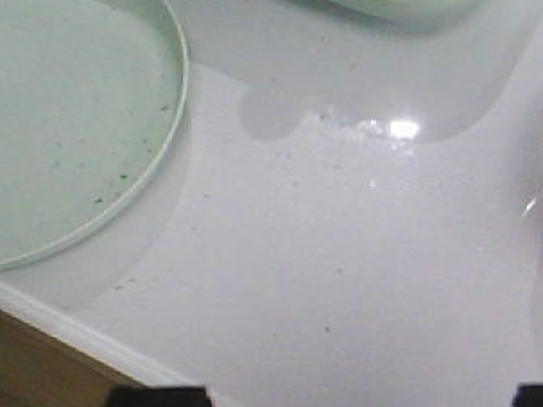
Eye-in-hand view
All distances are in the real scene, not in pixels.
est. distance point column 206, row 149 to point column 88, row 402: 85.0 cm
point column 81, row 242 distance from lens: 39.5 cm
measured distance point column 2, row 400 to point column 81, row 242: 88.4 cm
measured depth of point column 88, row 402: 118.5 cm
point column 88, row 122 z-depth: 42.1 cm
point column 2, row 400 depth estimate: 120.1 cm
camera depth of point column 398, row 34: 43.4 cm
point column 42, row 43 distance from viewpoint: 44.8 cm
